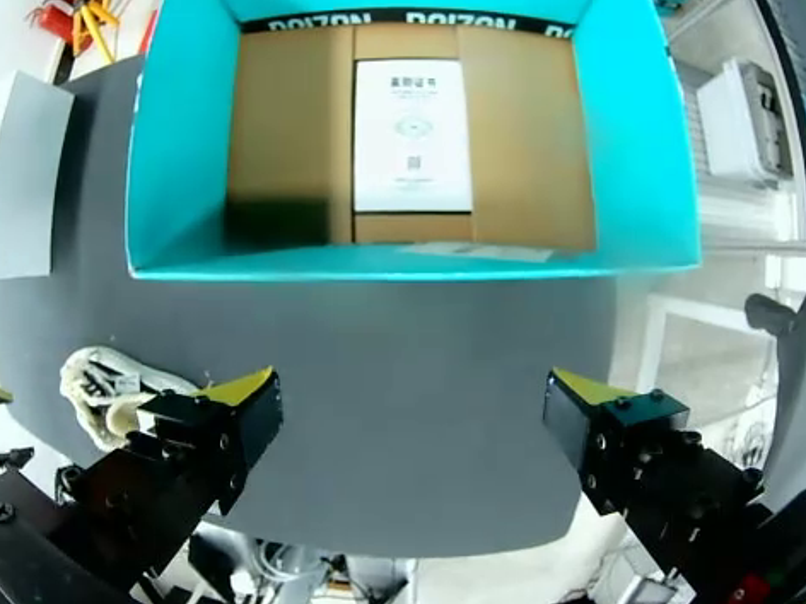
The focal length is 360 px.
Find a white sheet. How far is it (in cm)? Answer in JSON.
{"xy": [414, 137], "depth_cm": 34.4}
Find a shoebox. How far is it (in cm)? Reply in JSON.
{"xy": [176, 104], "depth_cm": 23.5}
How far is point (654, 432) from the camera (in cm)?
6.2
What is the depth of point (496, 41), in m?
0.340
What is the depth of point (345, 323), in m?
0.349
